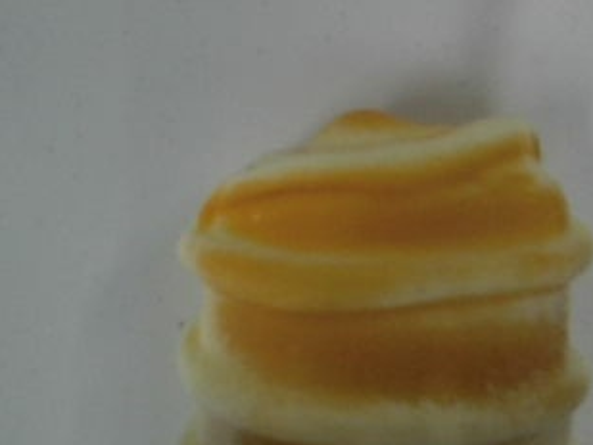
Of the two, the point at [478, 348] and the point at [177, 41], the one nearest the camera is the point at [478, 348].
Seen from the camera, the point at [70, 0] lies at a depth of 156 millimeters.
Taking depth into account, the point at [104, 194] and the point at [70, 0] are 36 millimeters apart.
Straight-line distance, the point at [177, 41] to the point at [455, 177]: 57 millimeters.
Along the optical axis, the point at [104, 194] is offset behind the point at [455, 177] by 34 millimeters.
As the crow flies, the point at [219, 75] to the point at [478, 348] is 66 millimeters.
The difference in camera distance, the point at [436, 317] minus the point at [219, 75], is -28 millimeters.
